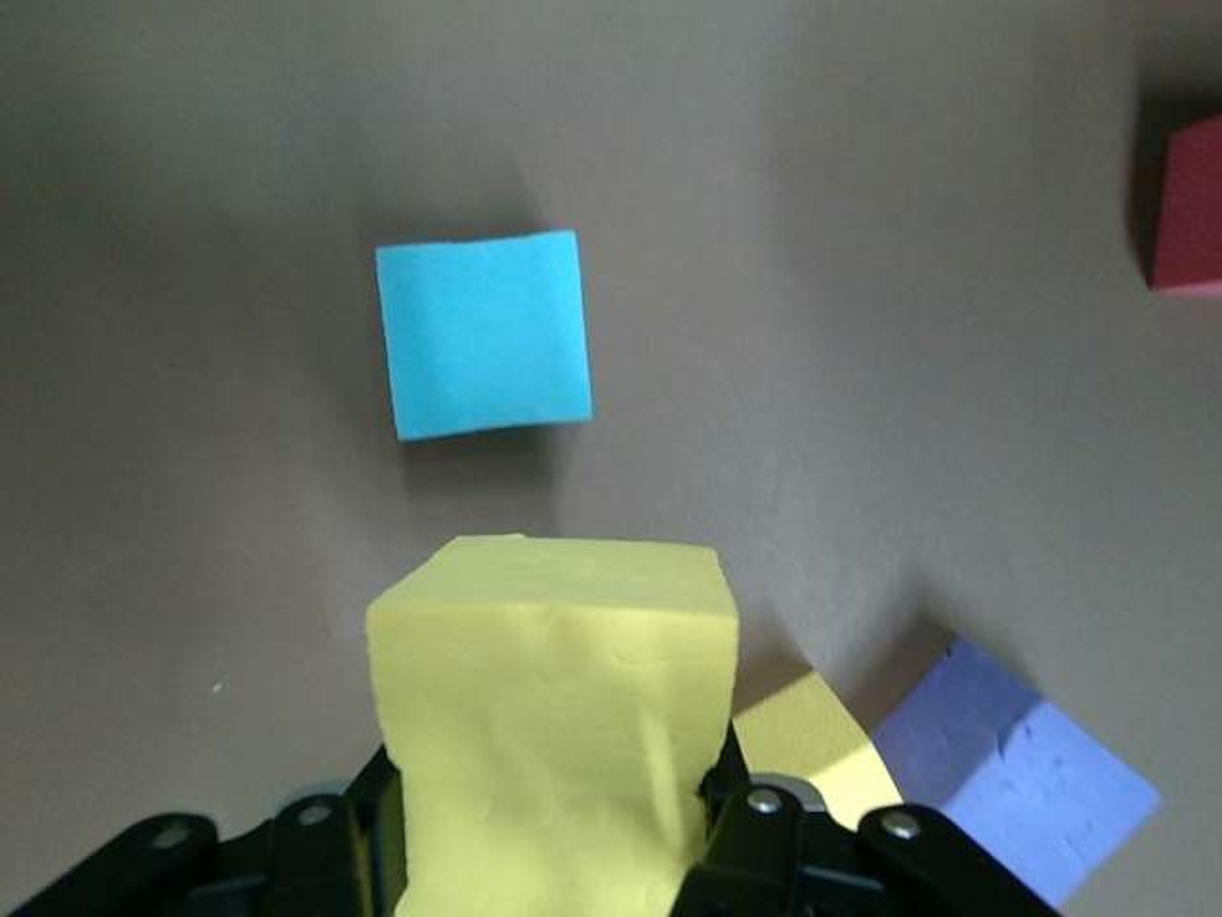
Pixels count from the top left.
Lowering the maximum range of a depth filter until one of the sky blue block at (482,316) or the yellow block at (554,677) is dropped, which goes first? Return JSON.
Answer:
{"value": "the sky blue block"}
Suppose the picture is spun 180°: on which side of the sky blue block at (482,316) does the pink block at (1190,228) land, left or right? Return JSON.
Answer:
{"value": "left"}
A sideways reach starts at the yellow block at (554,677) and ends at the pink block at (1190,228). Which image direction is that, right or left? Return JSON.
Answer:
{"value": "right"}
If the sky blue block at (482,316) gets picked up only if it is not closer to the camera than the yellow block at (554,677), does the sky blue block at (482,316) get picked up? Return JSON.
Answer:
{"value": "yes"}
